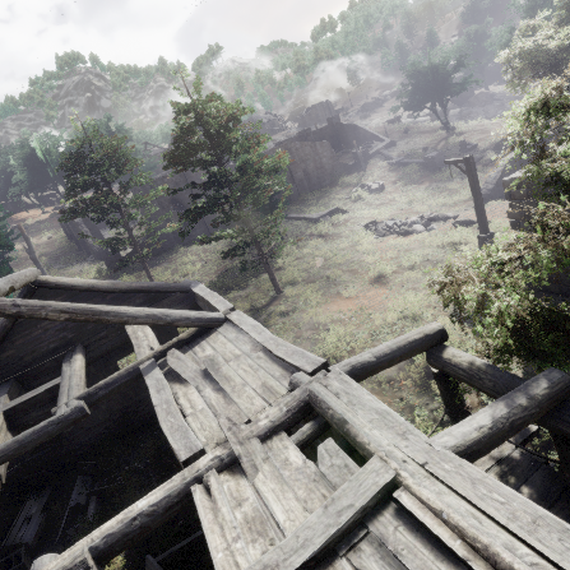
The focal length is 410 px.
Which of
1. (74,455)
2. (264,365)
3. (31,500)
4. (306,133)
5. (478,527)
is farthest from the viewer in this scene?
(306,133)

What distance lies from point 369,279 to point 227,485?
15886mm

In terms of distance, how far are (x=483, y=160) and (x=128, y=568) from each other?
1573 inches

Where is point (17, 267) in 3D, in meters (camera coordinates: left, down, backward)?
(29.86, -2.06, -44.72)

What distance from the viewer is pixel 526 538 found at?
12.4 feet

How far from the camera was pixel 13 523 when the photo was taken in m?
12.2

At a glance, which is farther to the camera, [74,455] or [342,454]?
[74,455]

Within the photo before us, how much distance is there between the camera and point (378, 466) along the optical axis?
4.98 metres

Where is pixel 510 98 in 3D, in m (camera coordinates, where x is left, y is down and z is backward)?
(-40.64, -33.69, -73.44)

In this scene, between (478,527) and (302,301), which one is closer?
(478,527)

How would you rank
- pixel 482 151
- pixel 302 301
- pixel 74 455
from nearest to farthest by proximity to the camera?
pixel 74 455, pixel 302 301, pixel 482 151

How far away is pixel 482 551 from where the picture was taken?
12.6ft

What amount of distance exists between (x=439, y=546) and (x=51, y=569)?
4816 millimetres

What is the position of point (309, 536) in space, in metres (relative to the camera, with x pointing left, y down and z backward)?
(-0.26, 2.73, -4.55)

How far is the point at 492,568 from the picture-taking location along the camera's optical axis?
3.75 meters

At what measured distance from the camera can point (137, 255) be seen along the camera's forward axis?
91.8ft

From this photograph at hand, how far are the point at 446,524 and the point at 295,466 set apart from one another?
2092mm

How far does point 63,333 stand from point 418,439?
479 inches

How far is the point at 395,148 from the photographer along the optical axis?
48.6 metres

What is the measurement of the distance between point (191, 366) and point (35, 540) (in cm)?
781

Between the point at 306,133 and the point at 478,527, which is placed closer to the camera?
the point at 478,527

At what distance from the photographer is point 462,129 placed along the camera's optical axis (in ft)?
152

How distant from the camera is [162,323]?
1000cm
